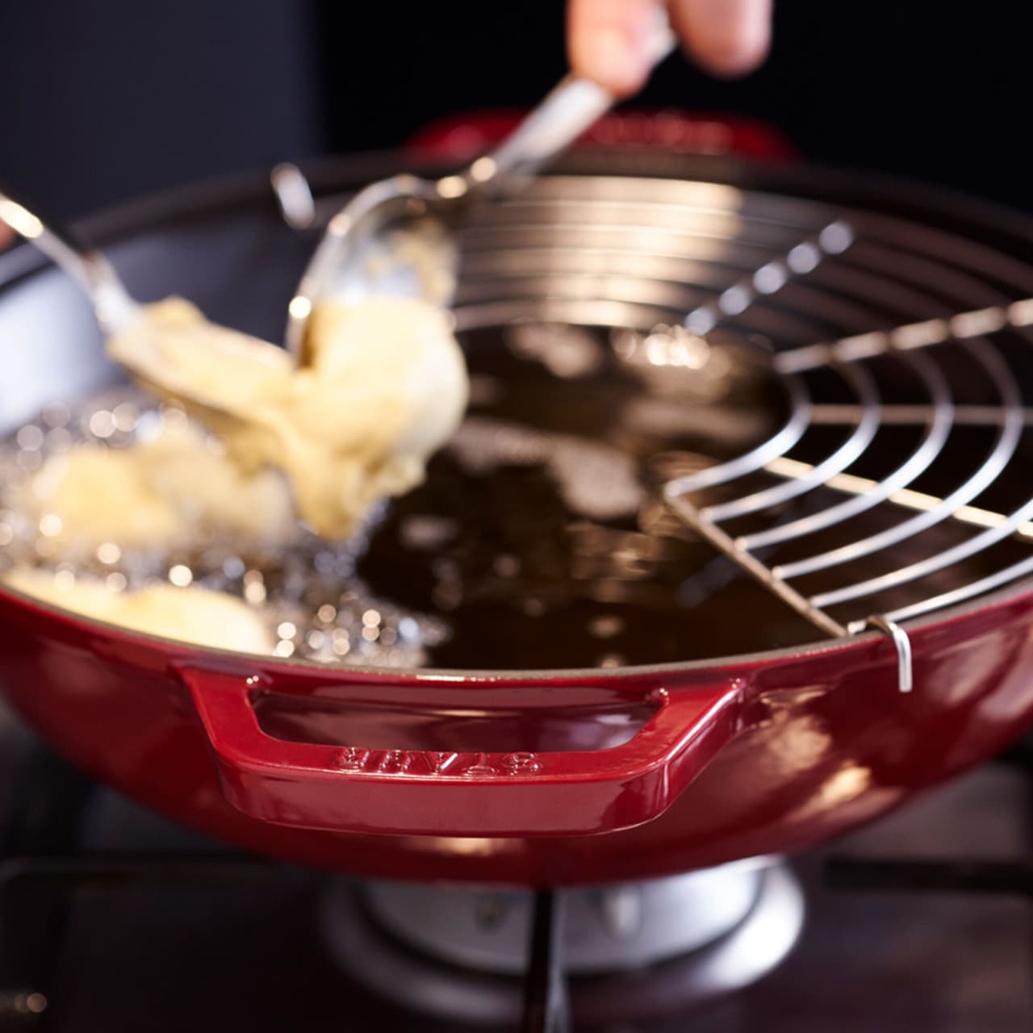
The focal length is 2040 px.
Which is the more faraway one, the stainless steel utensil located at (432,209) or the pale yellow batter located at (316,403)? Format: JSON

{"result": "stainless steel utensil"}

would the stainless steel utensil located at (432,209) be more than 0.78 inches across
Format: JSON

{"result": true}

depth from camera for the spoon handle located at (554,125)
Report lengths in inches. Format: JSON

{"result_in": 25}

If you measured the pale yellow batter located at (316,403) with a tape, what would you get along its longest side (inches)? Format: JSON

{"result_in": 4}

